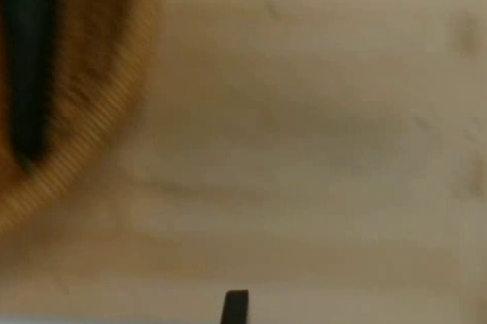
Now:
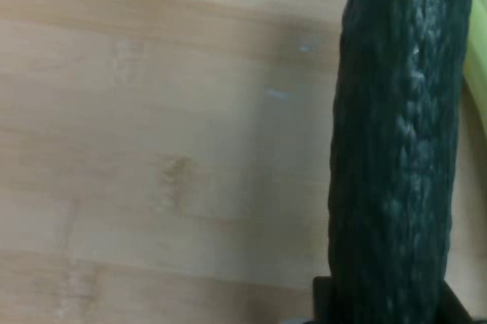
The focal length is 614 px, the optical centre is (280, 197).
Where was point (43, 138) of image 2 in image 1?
out of view
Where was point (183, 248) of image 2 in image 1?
out of view
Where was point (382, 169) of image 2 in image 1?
out of view
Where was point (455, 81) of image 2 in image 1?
out of view
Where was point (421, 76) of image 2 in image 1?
out of view
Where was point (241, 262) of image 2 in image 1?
out of view
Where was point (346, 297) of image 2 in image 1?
out of view
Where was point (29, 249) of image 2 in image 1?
out of view
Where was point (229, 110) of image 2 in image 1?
out of view
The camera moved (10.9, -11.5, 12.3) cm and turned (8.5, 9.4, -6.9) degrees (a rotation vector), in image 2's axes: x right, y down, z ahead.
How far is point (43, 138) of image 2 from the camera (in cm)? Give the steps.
Same point in image 1: out of view, so can't triangulate
Estimated depth ≈ 25.0 cm
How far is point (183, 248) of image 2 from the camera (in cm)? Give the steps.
Same point in image 1: out of view, so can't triangulate
Estimated depth ≈ 24.5 cm
